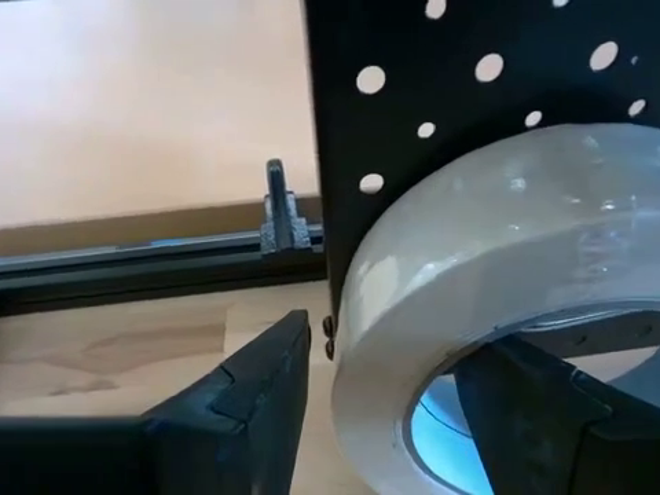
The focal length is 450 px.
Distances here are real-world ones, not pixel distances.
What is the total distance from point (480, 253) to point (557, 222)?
1.3cm

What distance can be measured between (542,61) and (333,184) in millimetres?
50

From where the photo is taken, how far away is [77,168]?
33.7cm

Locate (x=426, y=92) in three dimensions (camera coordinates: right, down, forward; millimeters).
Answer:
(20, -32, 92)

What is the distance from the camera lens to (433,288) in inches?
3.09

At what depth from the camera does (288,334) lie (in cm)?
8.8

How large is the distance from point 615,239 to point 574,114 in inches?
1.47

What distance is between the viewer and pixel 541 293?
0.257ft

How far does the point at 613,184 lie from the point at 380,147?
45 mm

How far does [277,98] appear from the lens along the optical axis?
41.4 cm

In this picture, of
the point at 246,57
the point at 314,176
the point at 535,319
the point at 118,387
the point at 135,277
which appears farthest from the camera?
the point at 246,57

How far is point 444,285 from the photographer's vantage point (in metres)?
0.078

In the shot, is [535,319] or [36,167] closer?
[535,319]

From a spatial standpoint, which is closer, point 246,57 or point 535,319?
point 535,319

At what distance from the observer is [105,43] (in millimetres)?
582

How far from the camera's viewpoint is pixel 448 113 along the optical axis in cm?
9.4

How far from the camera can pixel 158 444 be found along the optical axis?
3.6cm

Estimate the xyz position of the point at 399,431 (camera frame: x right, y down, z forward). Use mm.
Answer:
(15, 40, 97)

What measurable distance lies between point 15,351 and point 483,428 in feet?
0.726

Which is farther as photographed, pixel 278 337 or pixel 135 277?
pixel 135 277

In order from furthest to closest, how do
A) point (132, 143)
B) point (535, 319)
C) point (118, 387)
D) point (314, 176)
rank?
point (132, 143), point (314, 176), point (118, 387), point (535, 319)

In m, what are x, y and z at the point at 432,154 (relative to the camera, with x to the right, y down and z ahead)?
(0.023, -0.021, 0.099)

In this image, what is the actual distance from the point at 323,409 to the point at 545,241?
0.432ft
